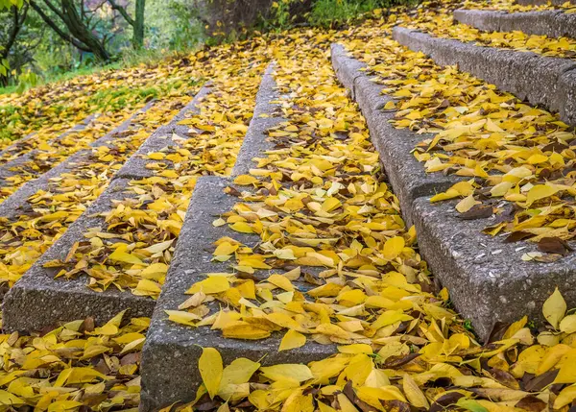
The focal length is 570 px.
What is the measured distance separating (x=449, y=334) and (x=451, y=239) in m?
0.21

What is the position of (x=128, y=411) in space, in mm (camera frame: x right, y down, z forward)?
(-330, 424, 1186)

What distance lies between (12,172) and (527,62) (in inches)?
117

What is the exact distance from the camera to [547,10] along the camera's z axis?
9.93 feet

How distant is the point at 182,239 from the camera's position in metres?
1.48

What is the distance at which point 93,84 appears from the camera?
684 centimetres

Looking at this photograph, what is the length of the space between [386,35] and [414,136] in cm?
369

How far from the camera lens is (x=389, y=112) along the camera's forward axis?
2355 millimetres

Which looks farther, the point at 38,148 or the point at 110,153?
the point at 38,148

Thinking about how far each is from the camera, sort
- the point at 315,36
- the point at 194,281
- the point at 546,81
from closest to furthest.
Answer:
the point at 194,281 → the point at 546,81 → the point at 315,36

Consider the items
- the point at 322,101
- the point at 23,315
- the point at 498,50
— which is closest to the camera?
the point at 23,315

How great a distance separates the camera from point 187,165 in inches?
105

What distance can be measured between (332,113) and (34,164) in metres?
2.01

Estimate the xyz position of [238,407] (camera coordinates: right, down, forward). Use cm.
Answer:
(-9, 36, 101)

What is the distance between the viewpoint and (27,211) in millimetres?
2574

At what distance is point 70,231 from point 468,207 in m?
1.24

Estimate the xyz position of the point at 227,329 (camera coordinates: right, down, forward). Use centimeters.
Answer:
(-11, 23, 108)

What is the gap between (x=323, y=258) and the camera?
4.57 feet

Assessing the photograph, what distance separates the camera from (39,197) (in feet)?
8.84

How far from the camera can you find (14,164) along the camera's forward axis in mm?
3715

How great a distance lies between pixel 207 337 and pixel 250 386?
122 millimetres

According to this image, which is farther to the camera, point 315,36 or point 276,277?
point 315,36

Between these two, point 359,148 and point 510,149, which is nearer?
point 510,149
